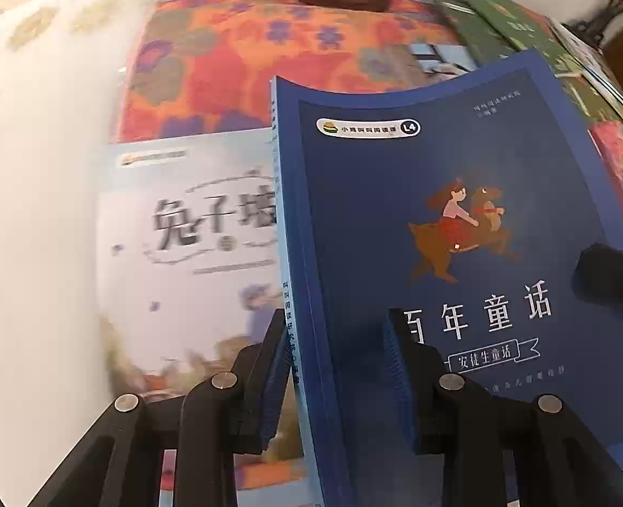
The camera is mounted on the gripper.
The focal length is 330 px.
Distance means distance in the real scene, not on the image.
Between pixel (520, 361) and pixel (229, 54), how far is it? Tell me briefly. Approximately 28.0 centimetres.
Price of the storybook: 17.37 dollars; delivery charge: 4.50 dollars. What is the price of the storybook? The storybook costs 17.37 dollars.
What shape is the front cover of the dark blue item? It is rectangular, with a slightly curved top edge.
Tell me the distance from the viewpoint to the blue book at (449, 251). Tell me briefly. Roughly 12.1 centimetres from the viewpoint.
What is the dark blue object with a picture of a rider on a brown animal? A book
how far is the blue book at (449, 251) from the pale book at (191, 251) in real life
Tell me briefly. Straight line: 14.5 centimetres.
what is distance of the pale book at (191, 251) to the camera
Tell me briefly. Looks like 19.2 centimetres.
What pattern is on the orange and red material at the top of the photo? A floral pattern
